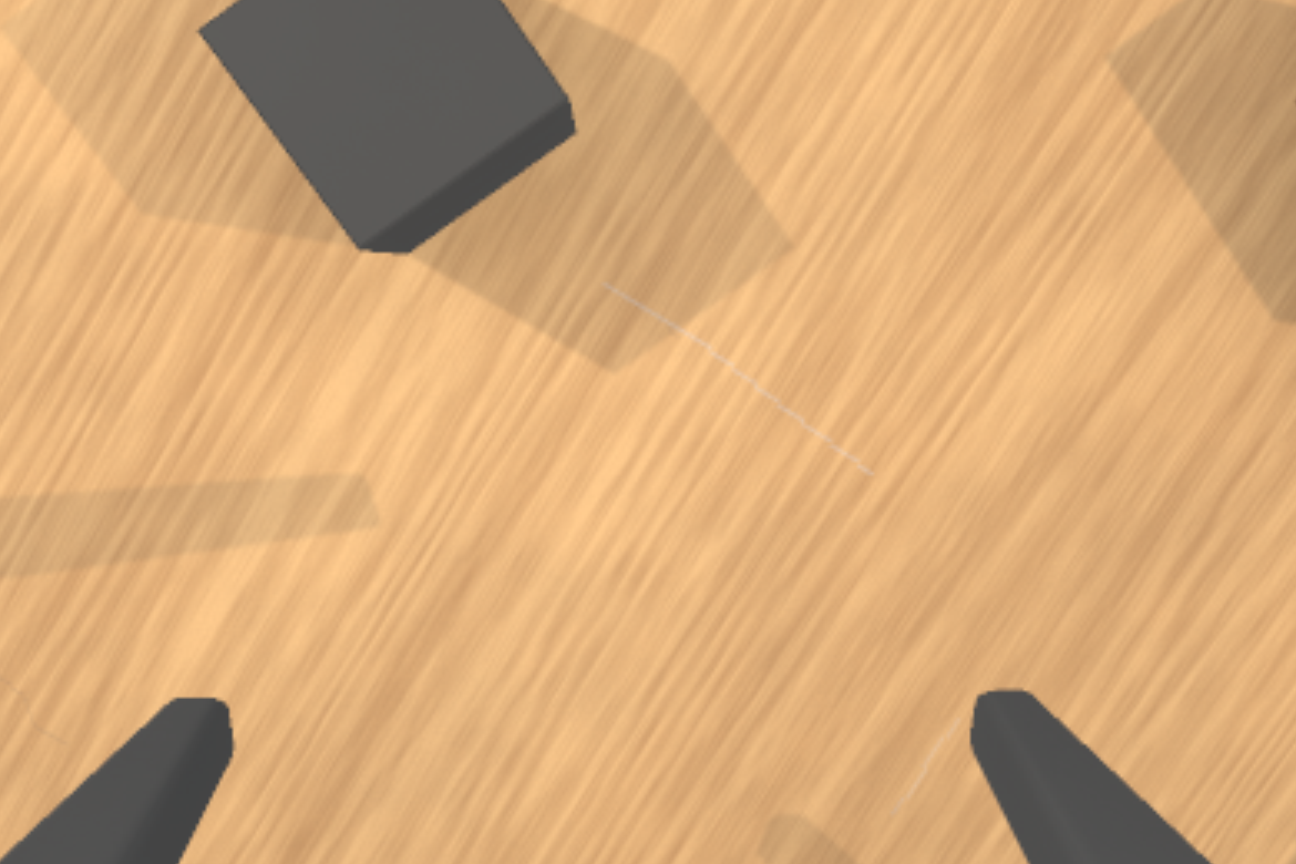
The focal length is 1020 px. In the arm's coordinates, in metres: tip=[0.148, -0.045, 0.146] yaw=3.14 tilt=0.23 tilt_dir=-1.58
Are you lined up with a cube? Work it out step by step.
Cube: pixel (393, 74)
Spot straight below the gripper: (605, 548)
Error right in the picture ≈ -0.032 m
Error up in the picture ≈ 0.085 m
Picture right, in the arm's axes = (cos(yaw), sin(yaw)) = (cos(3.14), sin(3.14)) = (-1.000, 0.002)
Picture up, in the arm's axes = (-sin(yaw), cos(yaw)) = (-0.002, -1.000)
Move = error right × picture right + error up × picture up = -0.032 × (-1.000, 0.002) + 0.085 × (-0.002, -1.000) = (0.032, -0.085) m
New position = tip + move = (0.148, -0.045) + (0.032, -0.085) = (0.180, -0.130) m
Distance to move = √(0.032² + (-0.085)²) = 0.091 m
Lined up (within 0.02 m)? 0.091 ≥ 0.02, so no
